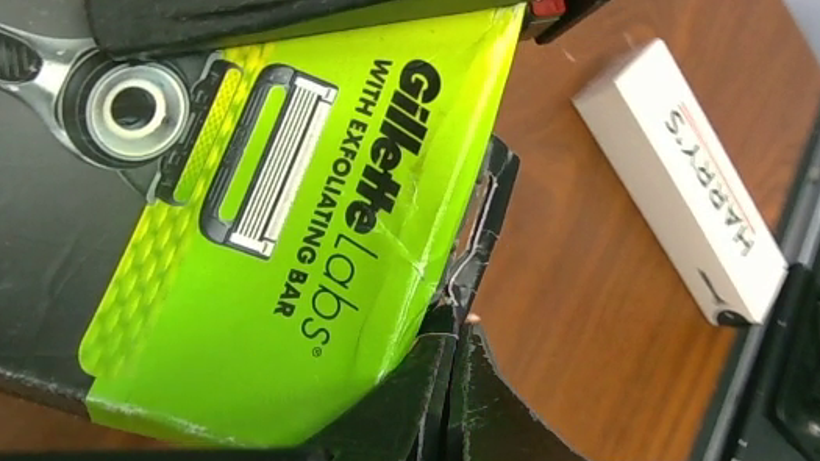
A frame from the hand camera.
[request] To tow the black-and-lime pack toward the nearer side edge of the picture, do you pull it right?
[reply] No
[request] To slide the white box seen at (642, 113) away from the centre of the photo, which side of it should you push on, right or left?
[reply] Left
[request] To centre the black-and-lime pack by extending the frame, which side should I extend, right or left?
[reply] Left
